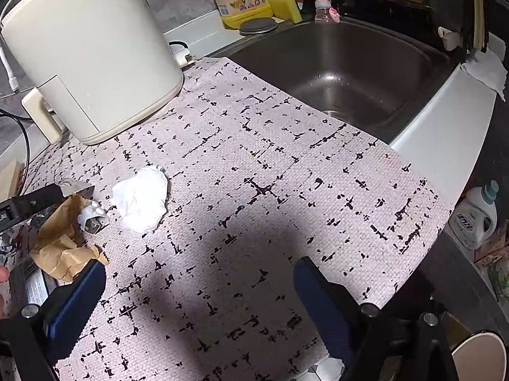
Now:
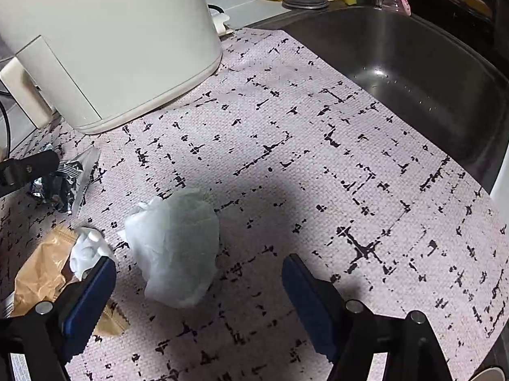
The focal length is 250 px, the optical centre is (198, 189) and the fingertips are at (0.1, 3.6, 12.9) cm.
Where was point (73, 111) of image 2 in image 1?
[79, 128]
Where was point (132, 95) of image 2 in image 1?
[119, 114]
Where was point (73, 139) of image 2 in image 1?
[79, 150]
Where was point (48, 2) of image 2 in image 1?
[60, 53]
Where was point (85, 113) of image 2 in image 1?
[88, 129]
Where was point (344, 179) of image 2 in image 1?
[252, 150]
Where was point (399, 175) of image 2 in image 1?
[292, 140]
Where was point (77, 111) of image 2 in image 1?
[82, 128]
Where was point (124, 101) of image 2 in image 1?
[115, 116]
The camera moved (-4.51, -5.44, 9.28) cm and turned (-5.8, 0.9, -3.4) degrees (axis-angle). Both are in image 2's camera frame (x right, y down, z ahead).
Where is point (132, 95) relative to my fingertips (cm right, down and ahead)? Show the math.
Match in image 1: (119, 114)
Lens distortion: too large to triangulate
Depth by eye ~ 22.0 cm
Right of the camera ~ -6.2 cm
Down from the camera ~ -8.9 cm
Offset = (right, down, depth) - fingertips = (-6.2, -8.9, 22.0) - (0.1, 3.6, 12.9) = (-6.3, -12.5, 9.1) cm
If I closed now, would that point be between the fingertips? no
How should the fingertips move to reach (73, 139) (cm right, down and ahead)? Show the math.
Match in image 1: (79, 150)
Lens distortion: large, but it has little effect on this depth
Corrected for the turn = (79, 150) rotated by (5.8, -0.9, 3.4) degrees = (75, 116)
Disparity in y = 116 - 139 = -23 px
Pixels from centre = 116 - 189 = -73 px
Depth = (focal length * move down - pixels from centre * move ahead) / disparity = (250 * (-5.44) - (-73) * 9.28) / (-23) = (-1360 - (-677.44)) / (-23) = -682.56 / (-23) = 29.7 cm
Right of the camera ~ -16.5 cm
Down from the camera ~ -6.6 cm
Offset = (right, down, depth) - fingertips = (-16.5, -6.6, 29.7) - (0.1, 3.6, 12.9) = (-16.6, -10.2, 16.8) cm
If I closed now, would that point be between the fingertips? no
